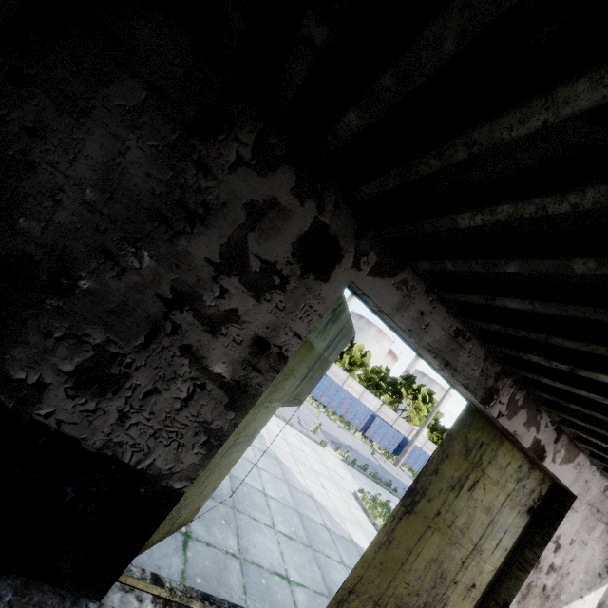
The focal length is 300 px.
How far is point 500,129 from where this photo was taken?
154 cm

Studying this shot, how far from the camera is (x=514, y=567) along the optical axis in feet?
16.5

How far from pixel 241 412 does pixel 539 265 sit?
281 centimetres

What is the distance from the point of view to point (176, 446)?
288 cm

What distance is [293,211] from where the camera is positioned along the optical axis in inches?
117

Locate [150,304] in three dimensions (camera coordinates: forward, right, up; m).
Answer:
(2.67, -1.35, 0.00)

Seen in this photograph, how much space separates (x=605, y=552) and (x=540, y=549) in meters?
1.77

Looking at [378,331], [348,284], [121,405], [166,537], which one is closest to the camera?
[121,405]

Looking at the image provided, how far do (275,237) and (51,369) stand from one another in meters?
2.19

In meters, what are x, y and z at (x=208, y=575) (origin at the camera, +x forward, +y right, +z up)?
(4.02, -1.26, -3.58)

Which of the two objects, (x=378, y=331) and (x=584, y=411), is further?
(x=378, y=331)

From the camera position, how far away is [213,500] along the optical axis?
17.8 ft

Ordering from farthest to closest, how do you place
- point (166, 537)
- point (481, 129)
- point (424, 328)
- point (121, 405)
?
point (166, 537), point (424, 328), point (121, 405), point (481, 129)

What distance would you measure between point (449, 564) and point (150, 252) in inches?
239

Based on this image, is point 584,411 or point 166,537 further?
point 166,537

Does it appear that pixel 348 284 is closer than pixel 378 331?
Yes

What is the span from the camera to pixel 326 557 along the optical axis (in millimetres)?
6344

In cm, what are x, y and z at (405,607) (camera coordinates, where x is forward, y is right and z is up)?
(448, 149, -448)

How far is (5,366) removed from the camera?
239 centimetres

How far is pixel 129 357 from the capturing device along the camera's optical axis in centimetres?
266

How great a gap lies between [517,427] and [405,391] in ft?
137

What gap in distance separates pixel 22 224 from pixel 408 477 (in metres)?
30.2

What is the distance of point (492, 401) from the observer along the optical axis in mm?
4133
